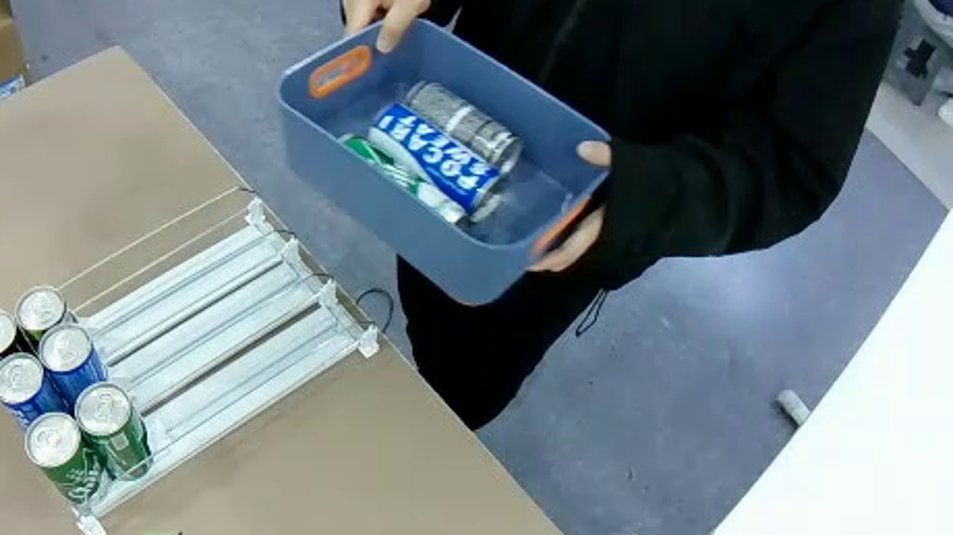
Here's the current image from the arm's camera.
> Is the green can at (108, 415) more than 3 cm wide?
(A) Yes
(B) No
(A) Yes
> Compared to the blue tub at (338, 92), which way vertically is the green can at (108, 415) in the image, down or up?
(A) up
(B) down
(B) down
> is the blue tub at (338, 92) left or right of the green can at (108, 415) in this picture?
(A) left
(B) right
(B) right
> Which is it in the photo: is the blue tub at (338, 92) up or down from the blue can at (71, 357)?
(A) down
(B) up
(B) up
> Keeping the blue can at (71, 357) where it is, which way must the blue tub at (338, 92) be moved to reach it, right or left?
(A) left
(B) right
(A) left
